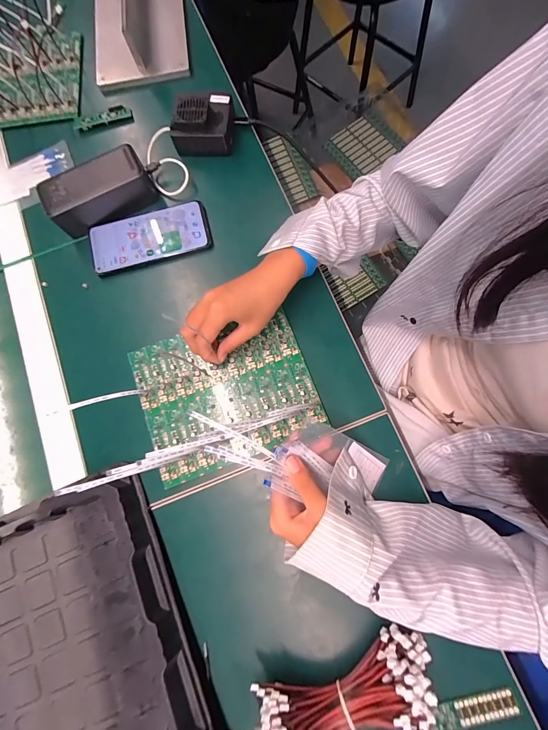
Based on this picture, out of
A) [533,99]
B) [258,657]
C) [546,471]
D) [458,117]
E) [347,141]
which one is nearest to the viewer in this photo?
[533,99]

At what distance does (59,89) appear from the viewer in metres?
0.46

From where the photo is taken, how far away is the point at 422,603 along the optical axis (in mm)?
265

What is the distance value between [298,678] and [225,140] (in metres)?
0.62

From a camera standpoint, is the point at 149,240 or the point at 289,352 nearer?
the point at 289,352

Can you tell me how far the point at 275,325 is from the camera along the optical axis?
38.5 cm

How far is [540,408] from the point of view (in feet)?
0.90

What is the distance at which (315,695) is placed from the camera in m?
0.29

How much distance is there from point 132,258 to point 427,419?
468 mm

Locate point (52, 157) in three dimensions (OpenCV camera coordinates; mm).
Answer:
(-314, -294, 450)

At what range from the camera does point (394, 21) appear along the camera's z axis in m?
0.96

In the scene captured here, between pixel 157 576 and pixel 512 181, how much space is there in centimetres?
46.6

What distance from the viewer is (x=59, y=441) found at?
0.38m

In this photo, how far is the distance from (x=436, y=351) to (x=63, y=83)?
674 millimetres

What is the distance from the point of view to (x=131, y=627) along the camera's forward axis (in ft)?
1.05

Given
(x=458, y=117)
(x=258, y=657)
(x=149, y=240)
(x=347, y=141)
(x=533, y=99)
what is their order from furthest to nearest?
(x=347, y=141)
(x=149, y=240)
(x=258, y=657)
(x=458, y=117)
(x=533, y=99)

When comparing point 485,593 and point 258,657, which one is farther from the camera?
point 258,657

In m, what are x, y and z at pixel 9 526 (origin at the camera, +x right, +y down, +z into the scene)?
(-0.279, 0.170, 0.334)

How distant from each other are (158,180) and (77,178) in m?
0.10

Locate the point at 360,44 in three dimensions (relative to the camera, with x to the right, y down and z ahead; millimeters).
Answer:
(314, -1163, 1153)

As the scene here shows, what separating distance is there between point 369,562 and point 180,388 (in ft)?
0.85

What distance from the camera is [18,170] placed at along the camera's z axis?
45.3 cm

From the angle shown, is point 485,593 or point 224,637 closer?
point 485,593
